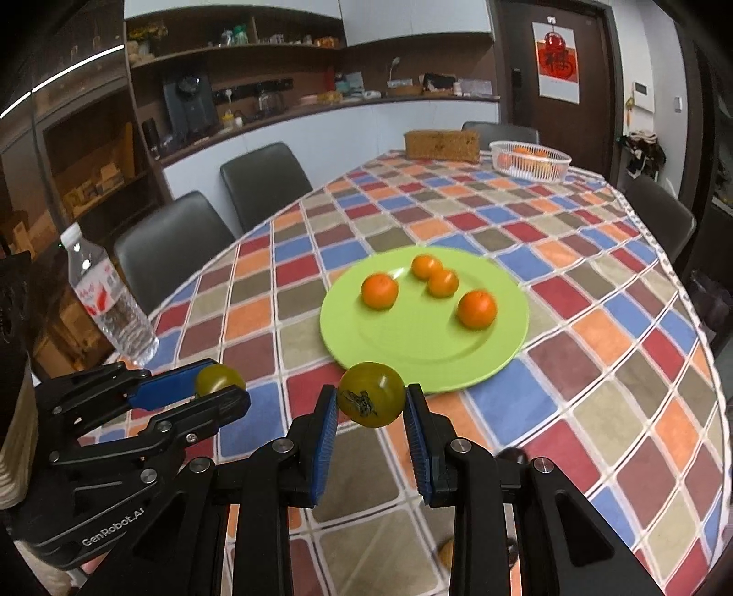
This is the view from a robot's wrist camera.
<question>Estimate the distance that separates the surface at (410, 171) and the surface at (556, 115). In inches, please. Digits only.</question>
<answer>71.4</answer>
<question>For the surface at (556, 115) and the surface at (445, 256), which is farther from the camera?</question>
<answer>surface at (556, 115)</answer>
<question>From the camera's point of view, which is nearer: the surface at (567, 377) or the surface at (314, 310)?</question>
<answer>surface at (567, 377)</answer>
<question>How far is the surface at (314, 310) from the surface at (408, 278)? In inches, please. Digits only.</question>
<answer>4.7</answer>
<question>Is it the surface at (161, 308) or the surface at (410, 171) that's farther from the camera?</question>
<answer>surface at (410, 171)</answer>
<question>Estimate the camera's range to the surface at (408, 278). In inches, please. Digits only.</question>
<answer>13.6</answer>
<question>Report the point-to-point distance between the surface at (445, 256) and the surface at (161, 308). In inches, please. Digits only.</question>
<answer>18.7</answer>
